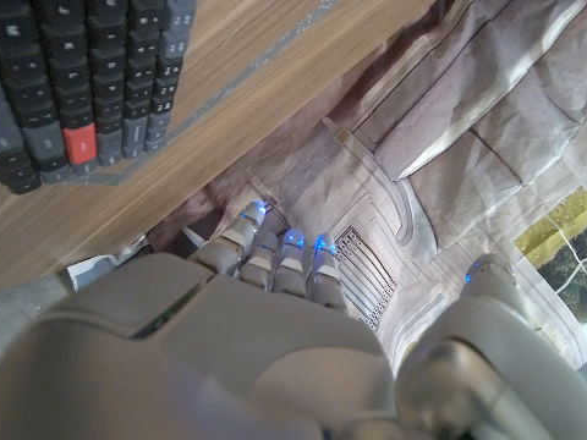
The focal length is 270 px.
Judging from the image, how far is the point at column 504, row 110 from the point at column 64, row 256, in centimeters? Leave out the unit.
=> 77.5
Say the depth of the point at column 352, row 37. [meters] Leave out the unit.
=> 0.416
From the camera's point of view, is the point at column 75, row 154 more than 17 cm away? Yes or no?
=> Yes
